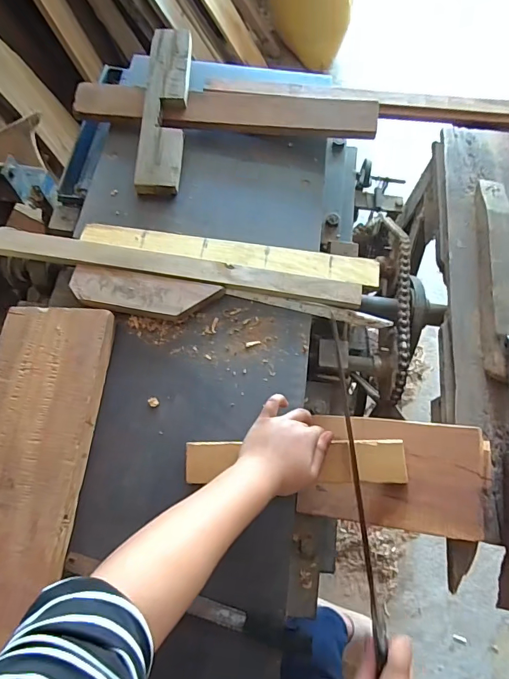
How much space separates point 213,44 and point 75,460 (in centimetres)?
186.6

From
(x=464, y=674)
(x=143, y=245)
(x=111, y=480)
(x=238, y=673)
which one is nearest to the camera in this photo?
(x=238, y=673)

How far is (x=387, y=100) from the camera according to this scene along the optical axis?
753 millimetres

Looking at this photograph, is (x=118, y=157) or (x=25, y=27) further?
(x=25, y=27)

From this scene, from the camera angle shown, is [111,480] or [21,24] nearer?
[111,480]

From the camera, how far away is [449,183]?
0.673 meters

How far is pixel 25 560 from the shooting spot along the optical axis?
1.537 feet

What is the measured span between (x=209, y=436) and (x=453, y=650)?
1145 mm

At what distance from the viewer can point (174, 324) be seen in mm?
624

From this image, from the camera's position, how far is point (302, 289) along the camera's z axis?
0.624 m

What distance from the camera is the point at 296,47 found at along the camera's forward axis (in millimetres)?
2007

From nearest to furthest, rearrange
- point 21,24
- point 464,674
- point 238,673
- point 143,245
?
1. point 238,673
2. point 143,245
3. point 464,674
4. point 21,24

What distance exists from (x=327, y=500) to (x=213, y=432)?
0.594 feet

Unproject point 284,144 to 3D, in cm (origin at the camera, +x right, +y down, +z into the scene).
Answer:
(5.5, -35.4, 76.3)

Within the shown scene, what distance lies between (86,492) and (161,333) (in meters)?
0.235

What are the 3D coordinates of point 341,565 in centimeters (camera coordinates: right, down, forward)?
(26.0, 67.1, 124.8)

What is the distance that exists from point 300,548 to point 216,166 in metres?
0.630

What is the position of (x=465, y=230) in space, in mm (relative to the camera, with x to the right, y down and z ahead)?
(318, -164, 633)

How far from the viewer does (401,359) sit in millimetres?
617

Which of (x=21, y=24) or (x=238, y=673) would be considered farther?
(x=21, y=24)

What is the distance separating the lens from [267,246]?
672mm

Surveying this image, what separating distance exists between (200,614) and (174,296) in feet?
1.343

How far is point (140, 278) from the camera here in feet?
2.059
